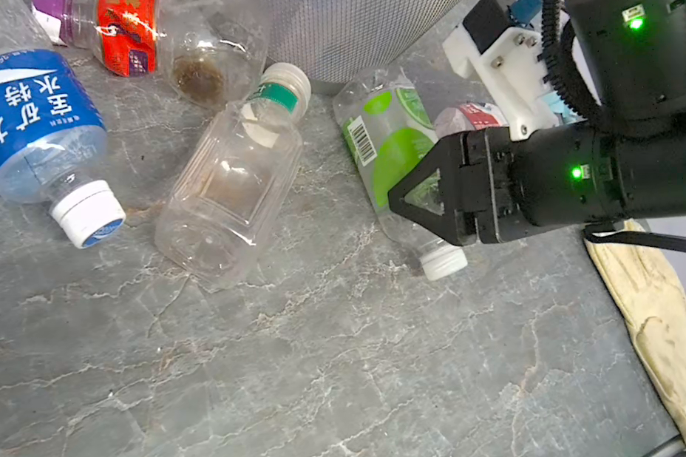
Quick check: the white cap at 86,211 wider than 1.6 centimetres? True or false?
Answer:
True
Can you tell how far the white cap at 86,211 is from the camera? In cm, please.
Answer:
25.6
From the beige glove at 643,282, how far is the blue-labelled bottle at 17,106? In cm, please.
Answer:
62.4
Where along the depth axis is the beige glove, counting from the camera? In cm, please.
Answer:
55.8
